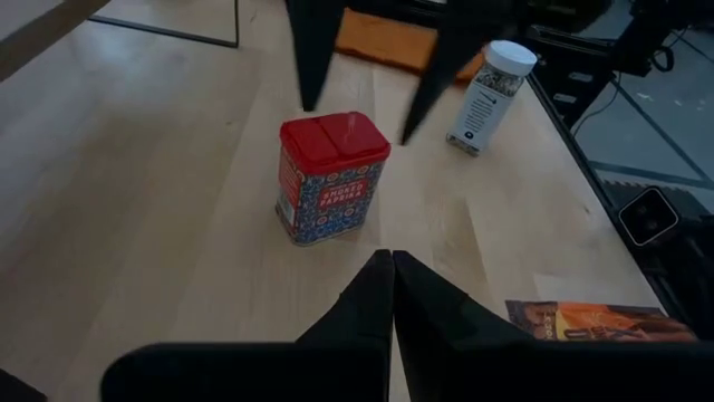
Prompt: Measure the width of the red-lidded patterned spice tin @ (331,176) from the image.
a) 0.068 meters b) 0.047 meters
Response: a

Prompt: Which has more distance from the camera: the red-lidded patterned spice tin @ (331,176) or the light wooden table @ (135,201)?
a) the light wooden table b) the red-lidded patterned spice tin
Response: a

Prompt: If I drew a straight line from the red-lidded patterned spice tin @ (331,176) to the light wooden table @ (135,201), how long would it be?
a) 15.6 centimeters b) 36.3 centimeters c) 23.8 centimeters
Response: a

